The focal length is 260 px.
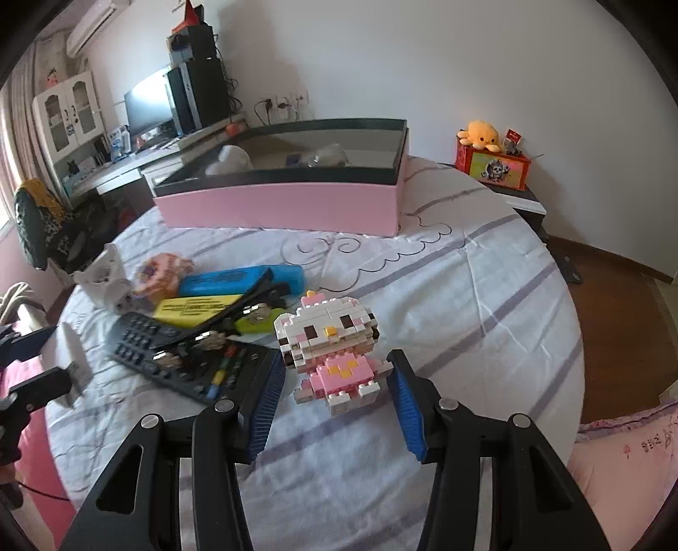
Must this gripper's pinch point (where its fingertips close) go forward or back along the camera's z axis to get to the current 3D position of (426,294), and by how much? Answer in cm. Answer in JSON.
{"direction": "forward", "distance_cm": 3.0}

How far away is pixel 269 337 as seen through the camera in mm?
151

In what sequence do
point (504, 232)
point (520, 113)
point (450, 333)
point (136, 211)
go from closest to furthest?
point (450, 333), point (504, 232), point (520, 113), point (136, 211)

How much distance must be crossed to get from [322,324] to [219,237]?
183 millimetres

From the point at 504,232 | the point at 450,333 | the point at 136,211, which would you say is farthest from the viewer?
the point at 136,211

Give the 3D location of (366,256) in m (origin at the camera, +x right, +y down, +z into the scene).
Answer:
(0.025, -0.025, 0.191)

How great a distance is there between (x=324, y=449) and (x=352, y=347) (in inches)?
1.98

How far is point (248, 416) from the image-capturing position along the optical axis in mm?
72

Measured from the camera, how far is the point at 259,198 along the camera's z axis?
0.703 feet

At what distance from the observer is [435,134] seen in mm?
1012

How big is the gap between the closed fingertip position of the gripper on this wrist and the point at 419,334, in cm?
5.0

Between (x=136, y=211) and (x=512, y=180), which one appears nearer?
(x=512, y=180)

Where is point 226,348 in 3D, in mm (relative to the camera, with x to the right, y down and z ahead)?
(-61, 33, 138)

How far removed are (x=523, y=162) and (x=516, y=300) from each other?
1.09m

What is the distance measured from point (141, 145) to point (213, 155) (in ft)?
5.66

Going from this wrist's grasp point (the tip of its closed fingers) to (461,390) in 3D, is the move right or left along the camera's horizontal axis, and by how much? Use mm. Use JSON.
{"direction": "right", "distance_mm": 63}

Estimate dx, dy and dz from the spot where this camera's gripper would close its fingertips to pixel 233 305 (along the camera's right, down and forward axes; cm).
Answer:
(-5.7, -2.8, 1.1)

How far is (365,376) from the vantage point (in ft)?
0.31

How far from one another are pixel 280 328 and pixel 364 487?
80 mm

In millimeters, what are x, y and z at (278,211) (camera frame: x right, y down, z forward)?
(-48, -69, 219)

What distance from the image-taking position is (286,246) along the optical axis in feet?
0.70

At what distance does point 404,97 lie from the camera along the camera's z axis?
0.92 meters

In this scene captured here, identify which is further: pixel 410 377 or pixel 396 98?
pixel 396 98

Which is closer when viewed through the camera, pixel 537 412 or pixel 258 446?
pixel 258 446

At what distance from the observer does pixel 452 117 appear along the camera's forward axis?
923mm

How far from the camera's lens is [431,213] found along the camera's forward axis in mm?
224

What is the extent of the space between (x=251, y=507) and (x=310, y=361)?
0.252ft
